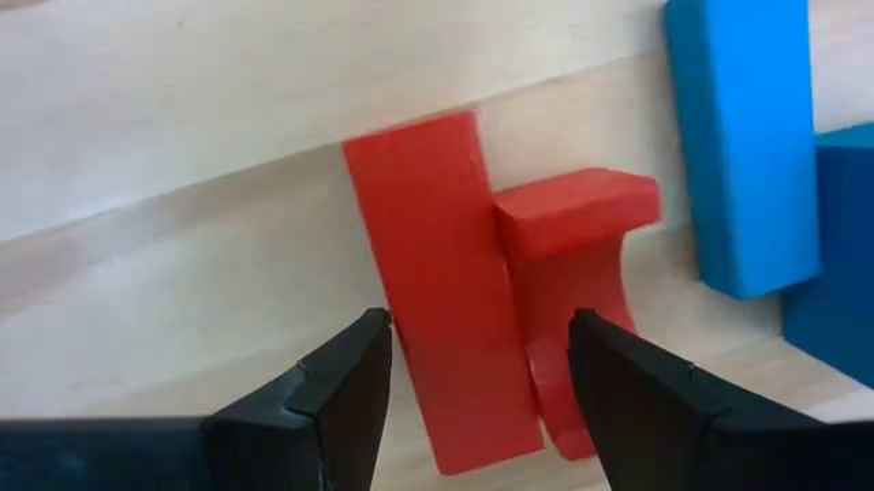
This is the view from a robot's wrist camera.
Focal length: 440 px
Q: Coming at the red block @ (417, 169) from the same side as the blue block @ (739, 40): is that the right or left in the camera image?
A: Right.
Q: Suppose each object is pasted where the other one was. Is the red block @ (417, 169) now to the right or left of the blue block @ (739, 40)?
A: Right.
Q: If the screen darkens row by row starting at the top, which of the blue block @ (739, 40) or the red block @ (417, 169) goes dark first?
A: The blue block.
